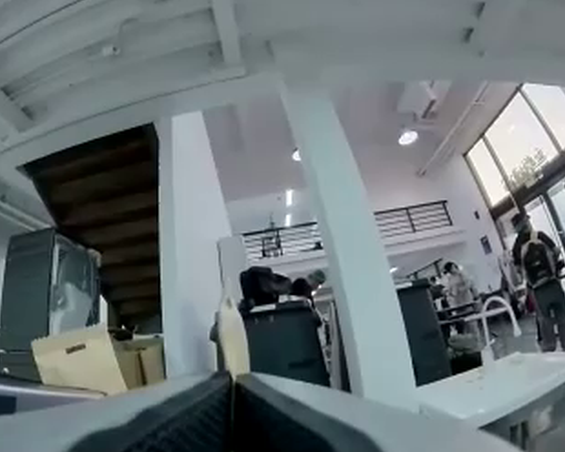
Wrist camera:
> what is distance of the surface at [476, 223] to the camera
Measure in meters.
6.14 metres
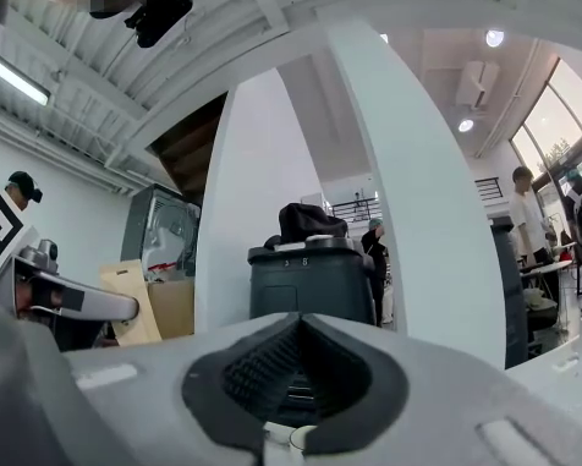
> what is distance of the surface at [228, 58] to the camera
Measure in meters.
0.98 metres
